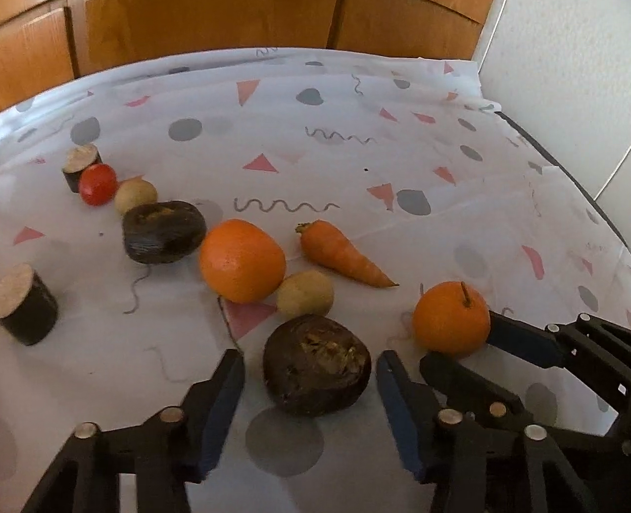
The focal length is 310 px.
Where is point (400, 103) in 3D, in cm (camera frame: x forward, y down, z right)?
(35.0, -20.1, 11.1)

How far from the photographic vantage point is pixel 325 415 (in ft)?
0.377

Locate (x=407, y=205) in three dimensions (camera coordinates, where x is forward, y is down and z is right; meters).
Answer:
(0.220, -0.039, 0.069)

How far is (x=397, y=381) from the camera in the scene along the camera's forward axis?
94 millimetres

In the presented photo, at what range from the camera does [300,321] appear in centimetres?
12.0

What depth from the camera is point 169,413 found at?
2.71 inches

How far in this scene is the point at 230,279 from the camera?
0.125m

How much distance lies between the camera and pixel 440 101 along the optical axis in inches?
15.06

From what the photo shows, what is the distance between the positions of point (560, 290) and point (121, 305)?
31.5cm

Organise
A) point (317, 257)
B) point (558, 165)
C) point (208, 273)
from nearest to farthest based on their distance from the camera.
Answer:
1. point (208, 273)
2. point (317, 257)
3. point (558, 165)

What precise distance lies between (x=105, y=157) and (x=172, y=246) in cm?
14.9

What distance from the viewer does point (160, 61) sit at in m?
0.305

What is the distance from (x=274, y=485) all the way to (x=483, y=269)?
185mm

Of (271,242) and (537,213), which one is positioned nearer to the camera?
(271,242)

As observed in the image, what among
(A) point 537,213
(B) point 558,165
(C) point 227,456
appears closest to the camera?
(C) point 227,456

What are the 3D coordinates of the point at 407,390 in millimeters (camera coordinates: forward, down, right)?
(88, 43, 30)

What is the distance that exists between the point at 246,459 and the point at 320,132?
260 millimetres

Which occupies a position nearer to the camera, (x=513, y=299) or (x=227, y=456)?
(x=227, y=456)

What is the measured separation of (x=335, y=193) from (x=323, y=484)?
0.179 metres

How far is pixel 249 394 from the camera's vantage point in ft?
0.381

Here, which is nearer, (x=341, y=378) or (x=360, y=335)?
(x=341, y=378)

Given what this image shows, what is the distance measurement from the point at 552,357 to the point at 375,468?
10.0cm

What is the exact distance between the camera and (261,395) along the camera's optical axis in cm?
11.7
